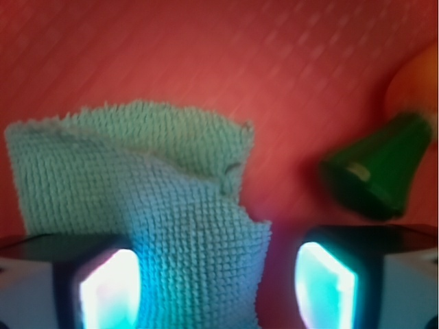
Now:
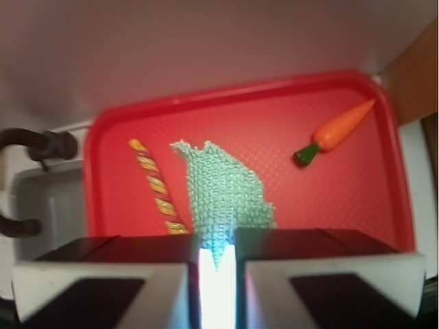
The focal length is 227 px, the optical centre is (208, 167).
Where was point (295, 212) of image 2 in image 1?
out of view
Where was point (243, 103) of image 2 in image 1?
out of view
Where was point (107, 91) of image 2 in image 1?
out of view
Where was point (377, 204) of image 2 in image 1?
out of view
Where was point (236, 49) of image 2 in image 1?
out of view
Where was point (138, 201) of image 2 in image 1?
out of view
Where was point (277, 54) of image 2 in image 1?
out of view
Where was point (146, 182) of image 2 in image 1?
out of view
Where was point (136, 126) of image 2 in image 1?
out of view
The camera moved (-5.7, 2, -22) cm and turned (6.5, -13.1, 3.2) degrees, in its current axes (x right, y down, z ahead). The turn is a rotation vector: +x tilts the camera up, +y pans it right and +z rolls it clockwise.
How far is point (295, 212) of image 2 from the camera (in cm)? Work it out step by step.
Match in image 1: out of view, so can't triangulate
Depth by eye ≈ 28.0 cm
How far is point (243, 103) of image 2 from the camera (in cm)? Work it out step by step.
Match in image 1: out of view, so can't triangulate
Depth by eye ≈ 30.4 cm
